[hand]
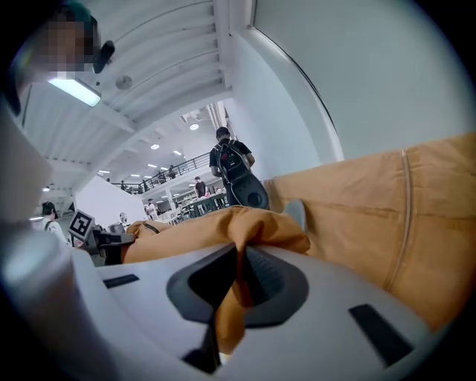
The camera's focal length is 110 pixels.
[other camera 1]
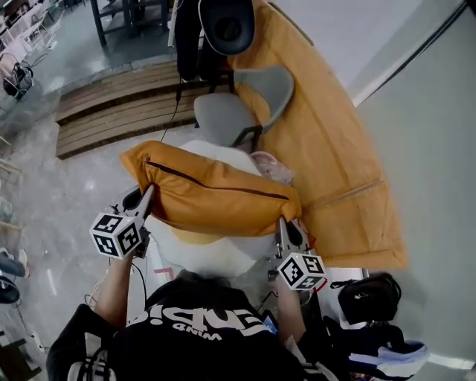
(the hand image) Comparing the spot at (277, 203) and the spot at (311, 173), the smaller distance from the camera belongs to the spot at (311, 173).
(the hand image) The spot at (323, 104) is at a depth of 55.3 centimeters.
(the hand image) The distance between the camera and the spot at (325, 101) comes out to 51.7 centimeters.
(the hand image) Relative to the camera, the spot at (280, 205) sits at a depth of 132.9 centimeters.
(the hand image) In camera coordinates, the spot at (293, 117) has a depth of 62.8 centimeters.
